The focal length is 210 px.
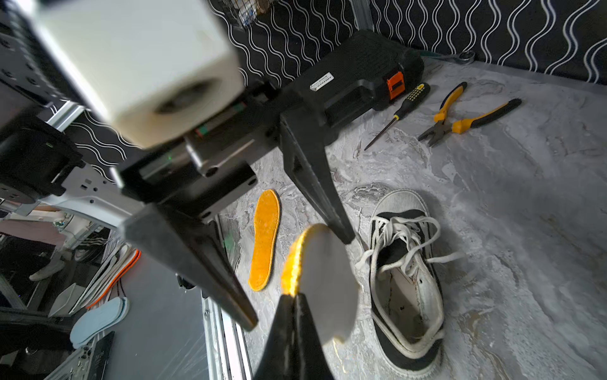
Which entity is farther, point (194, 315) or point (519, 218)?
point (194, 315)

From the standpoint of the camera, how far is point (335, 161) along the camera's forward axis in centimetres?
52.2

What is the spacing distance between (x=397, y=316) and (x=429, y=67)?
0.542 meters

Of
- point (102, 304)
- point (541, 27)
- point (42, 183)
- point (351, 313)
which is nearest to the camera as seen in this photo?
point (351, 313)

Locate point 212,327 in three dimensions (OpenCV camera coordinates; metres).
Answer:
(-0.175, 0.283, 0.455)

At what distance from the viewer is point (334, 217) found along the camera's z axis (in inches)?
5.10

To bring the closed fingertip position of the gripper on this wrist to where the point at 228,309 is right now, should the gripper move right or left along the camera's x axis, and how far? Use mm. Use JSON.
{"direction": "left", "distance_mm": 36}

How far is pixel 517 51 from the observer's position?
41.8 cm

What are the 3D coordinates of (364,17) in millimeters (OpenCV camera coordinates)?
(229, -508, 686)

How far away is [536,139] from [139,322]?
93.3 cm

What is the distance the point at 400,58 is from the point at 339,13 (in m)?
0.329

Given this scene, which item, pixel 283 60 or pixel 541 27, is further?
pixel 283 60

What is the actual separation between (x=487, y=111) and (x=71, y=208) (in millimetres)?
722

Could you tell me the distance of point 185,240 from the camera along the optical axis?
116 millimetres

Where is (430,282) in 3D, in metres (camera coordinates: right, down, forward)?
(0.177, 0.117, 0.274)

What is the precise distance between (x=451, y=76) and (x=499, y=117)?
15.3cm

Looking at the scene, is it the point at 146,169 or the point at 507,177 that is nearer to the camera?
the point at 146,169

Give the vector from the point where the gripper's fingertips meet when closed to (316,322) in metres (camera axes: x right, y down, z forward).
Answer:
(0.011, 0.019, 0.021)

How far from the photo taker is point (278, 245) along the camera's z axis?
484 millimetres

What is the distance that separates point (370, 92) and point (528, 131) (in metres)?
0.285

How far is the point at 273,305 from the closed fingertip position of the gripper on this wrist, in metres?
0.365

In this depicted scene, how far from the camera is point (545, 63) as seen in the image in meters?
0.393

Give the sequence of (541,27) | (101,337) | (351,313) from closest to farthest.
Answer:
(351,313) → (541,27) → (101,337)

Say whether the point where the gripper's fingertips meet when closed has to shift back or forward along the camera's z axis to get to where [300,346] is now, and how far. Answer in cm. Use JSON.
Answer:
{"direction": "back", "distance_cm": 2.7}

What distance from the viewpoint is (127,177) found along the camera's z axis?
4.65 inches

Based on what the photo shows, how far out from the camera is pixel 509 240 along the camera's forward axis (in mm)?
295

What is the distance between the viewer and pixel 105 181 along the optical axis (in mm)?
355
